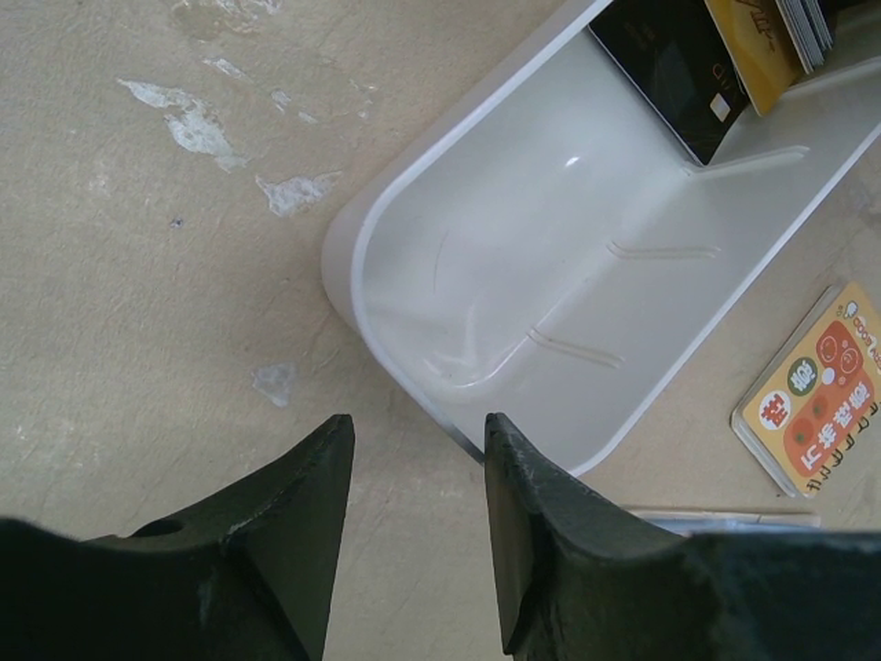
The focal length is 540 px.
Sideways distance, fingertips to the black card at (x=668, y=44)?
0.105 meters right
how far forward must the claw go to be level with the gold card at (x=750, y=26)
0.172 meters
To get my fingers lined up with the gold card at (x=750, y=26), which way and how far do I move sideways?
0.142 meters right
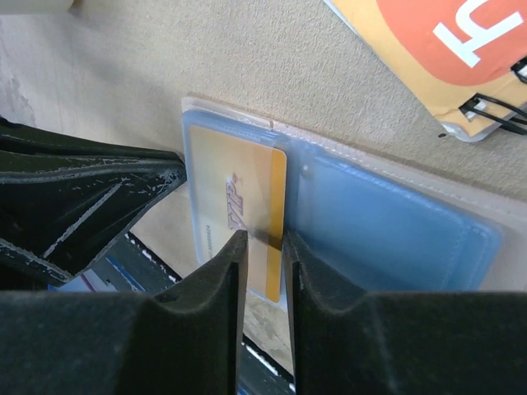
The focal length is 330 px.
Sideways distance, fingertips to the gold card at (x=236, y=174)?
0.013 meters left
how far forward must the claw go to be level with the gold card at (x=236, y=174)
0.021 meters
